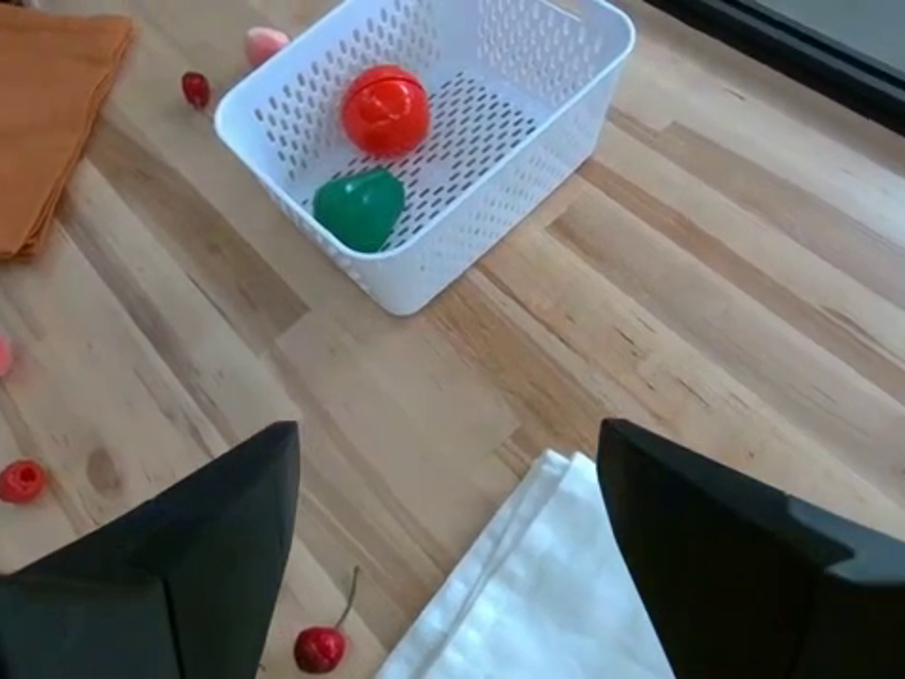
- Euclidean distance to the red tomato ball seen at x=385, y=108 from fingertips: 30 centimetres.
